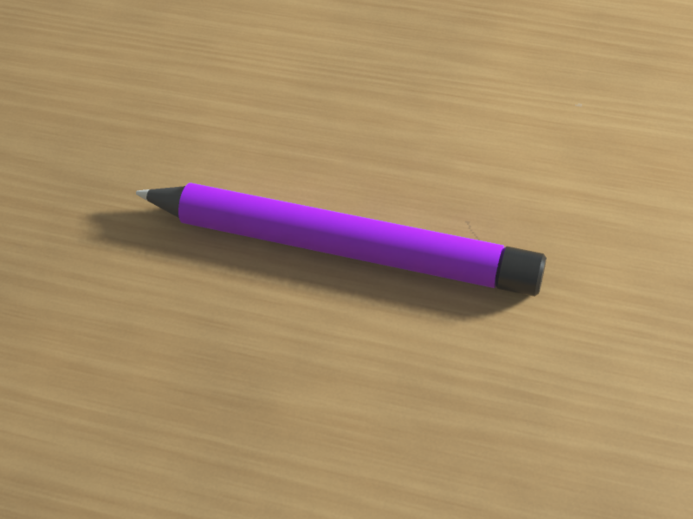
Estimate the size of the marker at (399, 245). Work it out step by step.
Physical size ≈ 12.5 cm
Opposite edges: (137, 191), (542, 275)
Size in the image = √((542 − 137)² + (275 − 191)²) = 414 px
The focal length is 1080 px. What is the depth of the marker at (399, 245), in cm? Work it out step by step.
Distance = focal length × physical size / size in the image = 1080 × 12.5 / 414 = 32.6 cm
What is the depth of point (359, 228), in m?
0.311
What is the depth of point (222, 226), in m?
0.322
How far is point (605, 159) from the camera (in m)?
0.337
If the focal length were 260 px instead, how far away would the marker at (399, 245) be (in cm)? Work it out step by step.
Distance = focal length × physical size / size in the image = 260 × 12.5 / 414 = 7.9 cm
